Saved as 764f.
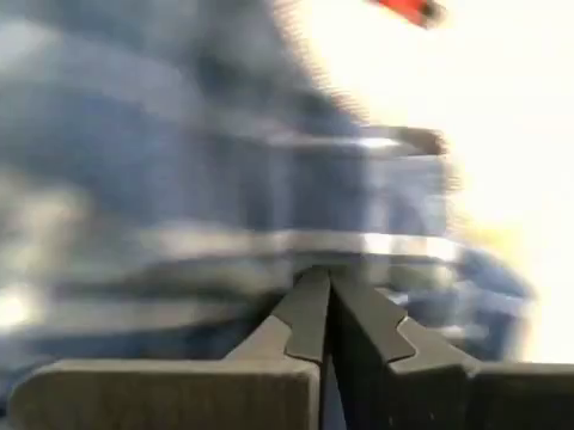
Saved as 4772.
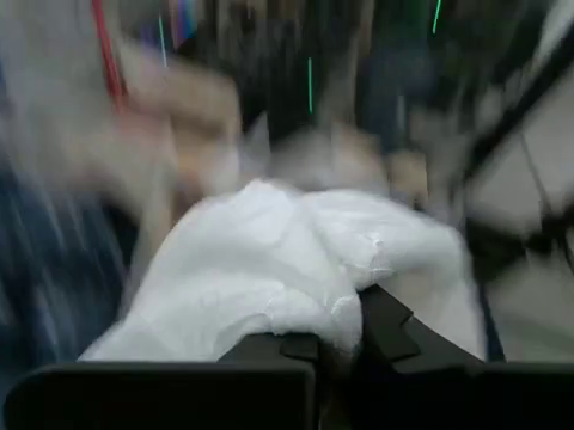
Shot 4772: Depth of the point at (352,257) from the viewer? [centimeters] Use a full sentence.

The scene depth at the point at (352,257) is 9.0 cm.

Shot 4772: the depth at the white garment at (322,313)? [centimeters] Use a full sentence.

Along the camera's viewing axis, the white garment at (322,313) is 7.2 cm out.

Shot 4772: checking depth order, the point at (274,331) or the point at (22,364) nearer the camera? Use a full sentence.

Between the point at (274,331) and the point at (22,364), the one closer to the camera is the point at (274,331).

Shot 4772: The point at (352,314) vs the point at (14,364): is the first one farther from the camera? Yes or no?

No

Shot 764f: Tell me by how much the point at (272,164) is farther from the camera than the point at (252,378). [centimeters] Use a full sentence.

The depth of the point at (272,164) minus the depth of the point at (252,378) comes out to 7.2 cm.

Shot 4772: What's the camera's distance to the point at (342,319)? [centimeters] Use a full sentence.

The point at (342,319) is at a depth of 7.2 cm.

